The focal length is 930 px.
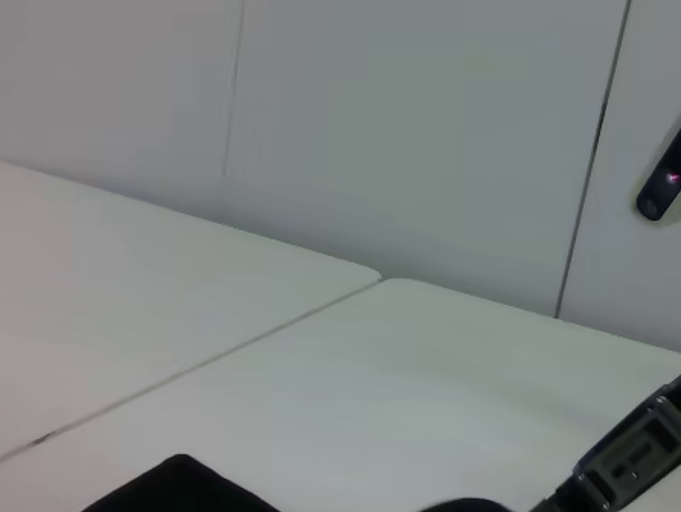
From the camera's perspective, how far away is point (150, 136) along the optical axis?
102.4 cm

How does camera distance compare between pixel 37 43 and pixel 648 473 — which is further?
pixel 37 43

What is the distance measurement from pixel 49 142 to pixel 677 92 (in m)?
0.68

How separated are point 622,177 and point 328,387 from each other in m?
0.37

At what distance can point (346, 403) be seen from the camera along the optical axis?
608 mm

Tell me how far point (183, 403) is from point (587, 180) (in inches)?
17.79

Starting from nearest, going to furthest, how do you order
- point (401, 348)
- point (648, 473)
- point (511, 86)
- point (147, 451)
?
point (648, 473), point (147, 451), point (401, 348), point (511, 86)

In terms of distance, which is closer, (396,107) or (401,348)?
(401,348)

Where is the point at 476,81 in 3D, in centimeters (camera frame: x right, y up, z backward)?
(12.7, 16.4, -86.8)

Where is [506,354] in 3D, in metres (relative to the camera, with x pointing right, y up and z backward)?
(0.134, -0.080, -0.747)

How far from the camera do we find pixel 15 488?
45.5cm

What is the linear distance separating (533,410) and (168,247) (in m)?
0.40

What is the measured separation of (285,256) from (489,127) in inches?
9.19

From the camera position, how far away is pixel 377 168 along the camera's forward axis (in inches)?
36.45

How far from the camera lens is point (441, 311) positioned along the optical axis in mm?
826

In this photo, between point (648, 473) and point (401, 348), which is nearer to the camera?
point (648, 473)

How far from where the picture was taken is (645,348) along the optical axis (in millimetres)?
818

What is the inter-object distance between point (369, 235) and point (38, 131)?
41.9 cm

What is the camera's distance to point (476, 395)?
0.65 m

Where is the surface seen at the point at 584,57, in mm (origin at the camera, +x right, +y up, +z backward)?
(216, 177, -824)

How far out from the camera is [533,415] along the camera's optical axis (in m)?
0.64

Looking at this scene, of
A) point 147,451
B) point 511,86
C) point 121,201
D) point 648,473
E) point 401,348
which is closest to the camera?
point 648,473

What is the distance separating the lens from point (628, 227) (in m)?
0.84
